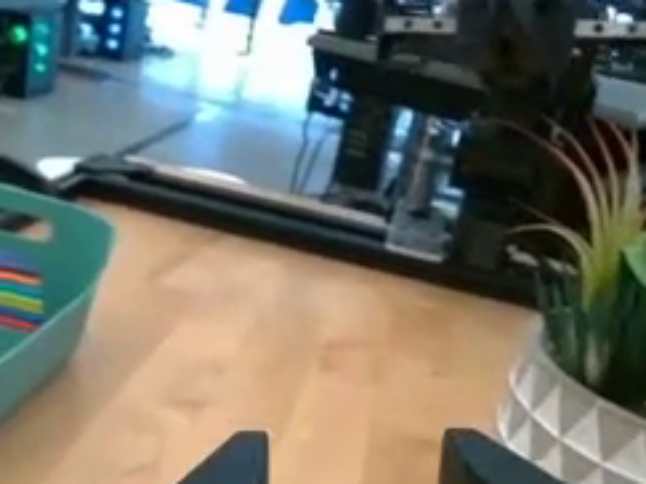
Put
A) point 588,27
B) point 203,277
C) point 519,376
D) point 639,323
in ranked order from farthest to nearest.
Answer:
point 203,277
point 588,27
point 519,376
point 639,323

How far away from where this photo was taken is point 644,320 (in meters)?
0.279

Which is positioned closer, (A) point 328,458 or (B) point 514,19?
(A) point 328,458

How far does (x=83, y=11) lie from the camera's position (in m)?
5.106

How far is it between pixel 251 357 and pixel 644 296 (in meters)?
0.304

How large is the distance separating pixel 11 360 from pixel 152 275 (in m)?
0.259

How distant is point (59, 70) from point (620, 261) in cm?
521.7

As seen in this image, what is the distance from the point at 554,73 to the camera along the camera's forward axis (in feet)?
1.873

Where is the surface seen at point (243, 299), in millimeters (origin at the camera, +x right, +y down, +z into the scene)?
(-59, 43, 630)

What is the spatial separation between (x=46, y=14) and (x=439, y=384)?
470.0cm

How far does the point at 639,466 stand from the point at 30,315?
292 mm

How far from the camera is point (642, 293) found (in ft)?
0.921

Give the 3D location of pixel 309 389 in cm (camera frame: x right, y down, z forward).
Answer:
(-0.9, 9.0, 51.7)

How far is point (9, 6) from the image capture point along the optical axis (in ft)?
15.117

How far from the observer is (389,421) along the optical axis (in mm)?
501

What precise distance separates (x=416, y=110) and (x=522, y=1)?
60.6 centimetres

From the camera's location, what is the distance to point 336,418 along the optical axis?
1.608ft

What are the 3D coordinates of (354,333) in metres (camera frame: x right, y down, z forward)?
(0.022, 0.066, 0.614)

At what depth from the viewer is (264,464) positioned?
9.4 centimetres

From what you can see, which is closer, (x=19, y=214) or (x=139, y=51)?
(x=19, y=214)

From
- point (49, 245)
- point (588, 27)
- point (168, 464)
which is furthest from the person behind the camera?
point (588, 27)

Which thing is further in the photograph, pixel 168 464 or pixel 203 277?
pixel 203 277

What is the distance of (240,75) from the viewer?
16.407ft
